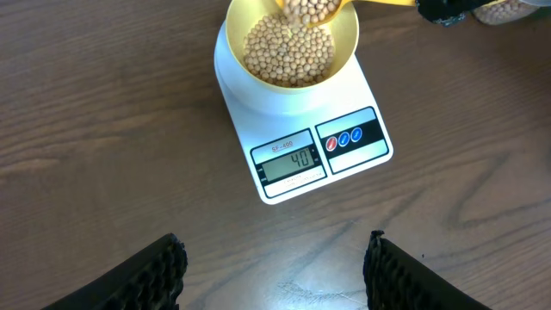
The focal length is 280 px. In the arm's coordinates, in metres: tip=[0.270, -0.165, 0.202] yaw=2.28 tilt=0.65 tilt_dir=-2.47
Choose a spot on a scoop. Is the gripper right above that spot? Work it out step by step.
Scoop: at (312, 24)
Going straight down, the gripper lands at: (271, 225)
Gap right in the image ≈ 0.031 m
Gap up in the image ≈ 0.163 m
Image right, in the arm's axes = (cos(yaw), sin(yaw)) = (cos(2.28), sin(2.28)) = (-0.651, 0.759)
Image up, in the arm's axes = (-sin(yaw), cos(yaw)) = (-0.759, -0.651)
Move = gap right × image right + gap up × image up = 0.031 × (-0.651, 0.759) + 0.163 × (-0.759, -0.651) = (-0.144, -0.083) m
Goal = tip + move = (0.270, -0.165) + (-0.144, -0.083) = (0.126, -0.248) m
Distance to move = √((-0.144)² + (-0.083)²) = 0.166 m
Lined up (within 0.02 m)? 0.166 ≥ 0.02, so no
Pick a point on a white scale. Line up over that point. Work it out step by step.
White scale: at (312, 133)
Going straight down, the gripper lands at: (271, 225)
Gap right in the image ≈ 0.042 m
Gap up in the image ≈ 0.095 m
Image right, in the arm's axes = (cos(yaw), sin(yaw)) = (cos(2.28), sin(2.28)) = (-0.651, 0.759)
Image up, in the arm's axes = (-sin(yaw), cos(yaw)) = (-0.759, -0.651)
Move = gap right × image right + gap up × image up = 0.042 × (-0.651, 0.759) + 0.095 × (-0.759, -0.651) = (-0.099, -0.030) m
Goal = tip + move = (0.270, -0.165) + (-0.099, -0.030) = (0.171, -0.195) m
Distance to move = √((-0.099)² + (-0.030)²) = 0.103 m
Lined up before moving (within 0.02 m)? 0.103 ≥ 0.02, so no
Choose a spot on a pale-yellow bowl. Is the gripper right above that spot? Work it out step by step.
Pale-yellow bowl: at (239, 22)
Going straight down, the gripper lands at: (271, 225)
Gap right in the image ≈ -0.034 m
Gap up in the image ≈ 0.188 m
Image right, in the arm's axes = (cos(yaw), sin(yaw)) = (cos(2.28), sin(2.28)) = (-0.651, 0.759)
Image up, in the arm's axes = (-sin(yaw), cos(yaw)) = (-0.759, -0.651)
Move = gap right × image right + gap up × image up = -0.034 × (-0.651, 0.759) + 0.188 × (-0.759, -0.651) = (-0.121, -0.148) m
Goal = tip + move = (0.270, -0.165) + (-0.121, -0.148) = (0.149, -0.313) m
Distance to move = √((-0.121)² + (-0.148)²) = 0.191 m
Lined up (within 0.02 m)? 0.191 ≥ 0.02, so no
